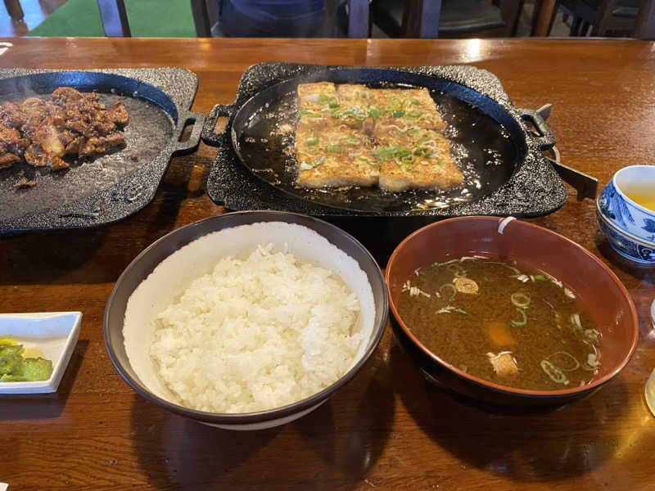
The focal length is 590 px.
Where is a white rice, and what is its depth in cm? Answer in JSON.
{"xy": [256, 334], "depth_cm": 30.1}
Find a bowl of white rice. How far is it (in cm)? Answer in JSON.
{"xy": [246, 317], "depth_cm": 31.3}
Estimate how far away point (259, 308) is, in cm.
31.5
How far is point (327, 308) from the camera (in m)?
0.306
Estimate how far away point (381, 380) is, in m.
0.318
